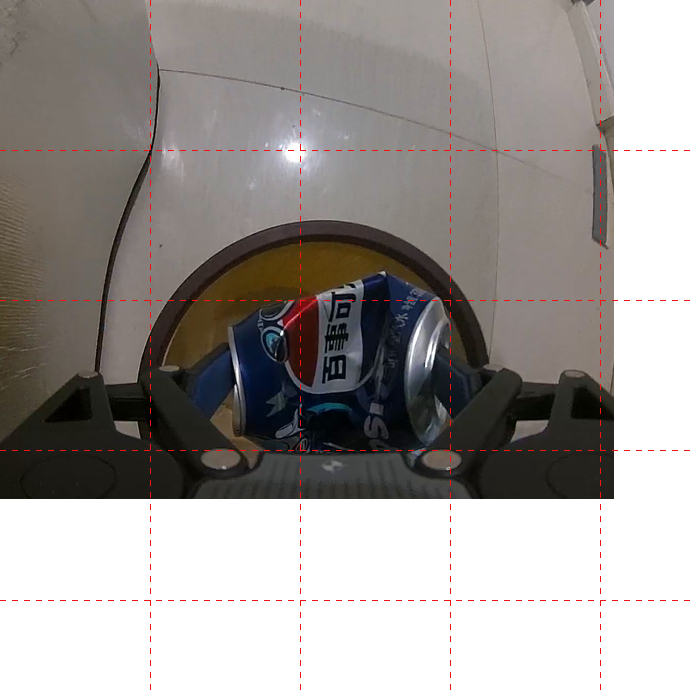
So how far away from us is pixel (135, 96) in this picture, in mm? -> 378 mm.
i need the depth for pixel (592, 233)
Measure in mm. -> 635 mm.
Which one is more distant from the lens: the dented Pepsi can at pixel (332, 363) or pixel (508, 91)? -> Pixel (508, 91).
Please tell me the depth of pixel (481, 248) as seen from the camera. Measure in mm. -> 563 mm.
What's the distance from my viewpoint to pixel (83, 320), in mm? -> 364 mm.
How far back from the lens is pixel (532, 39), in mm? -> 703 mm.
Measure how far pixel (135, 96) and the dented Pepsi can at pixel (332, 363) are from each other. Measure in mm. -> 392 mm.
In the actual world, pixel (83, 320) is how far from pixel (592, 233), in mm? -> 916 mm.
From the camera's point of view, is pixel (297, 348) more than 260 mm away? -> No.
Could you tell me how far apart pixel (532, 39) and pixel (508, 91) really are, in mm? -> 260 mm.
